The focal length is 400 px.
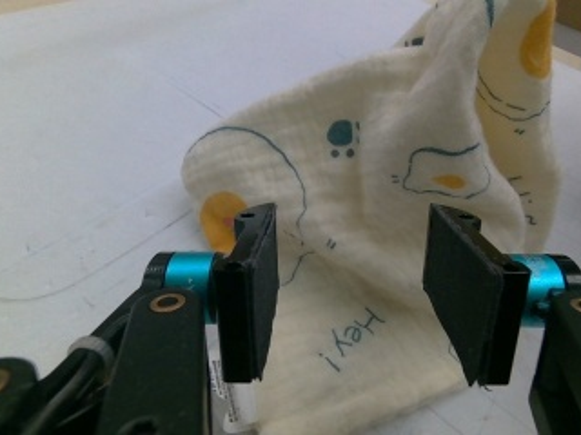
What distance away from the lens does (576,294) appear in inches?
2.65

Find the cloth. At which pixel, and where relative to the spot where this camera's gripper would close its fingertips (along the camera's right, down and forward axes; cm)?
[356,334], offset (1.1, 4.0, 4.6)

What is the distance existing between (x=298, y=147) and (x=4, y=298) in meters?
0.124

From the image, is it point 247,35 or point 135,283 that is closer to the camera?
point 135,283

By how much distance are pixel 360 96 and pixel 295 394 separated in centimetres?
11.3

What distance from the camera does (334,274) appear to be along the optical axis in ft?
0.577

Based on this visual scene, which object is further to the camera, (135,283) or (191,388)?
(135,283)

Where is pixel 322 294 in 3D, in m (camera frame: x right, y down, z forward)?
(0.014, 0.033, 0.169)

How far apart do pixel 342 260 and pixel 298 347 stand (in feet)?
0.124

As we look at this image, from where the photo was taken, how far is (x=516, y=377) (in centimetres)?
15.5

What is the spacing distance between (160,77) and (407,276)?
206 mm

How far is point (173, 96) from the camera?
0.249 m

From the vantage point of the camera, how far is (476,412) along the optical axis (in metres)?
0.144

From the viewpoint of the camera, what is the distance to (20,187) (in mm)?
187

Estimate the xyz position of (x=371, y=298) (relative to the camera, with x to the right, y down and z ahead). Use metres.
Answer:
(0.035, 0.035, 0.170)

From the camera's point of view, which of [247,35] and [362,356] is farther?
[247,35]

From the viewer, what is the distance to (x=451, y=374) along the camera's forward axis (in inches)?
6.02

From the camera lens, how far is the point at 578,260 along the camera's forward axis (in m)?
0.203
